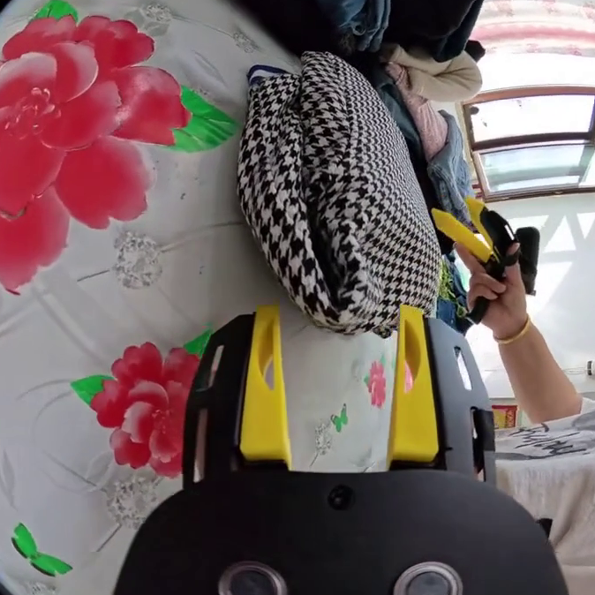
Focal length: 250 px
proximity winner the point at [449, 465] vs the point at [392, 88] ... the point at [449, 465]
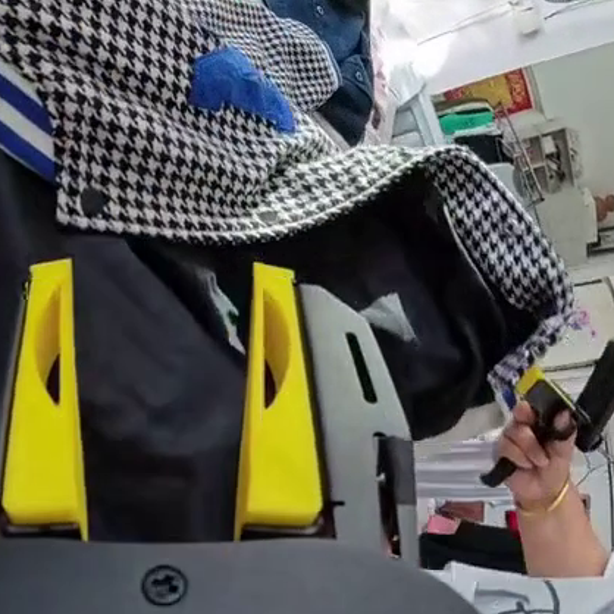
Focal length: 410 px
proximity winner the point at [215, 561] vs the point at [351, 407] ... the point at [215, 561]
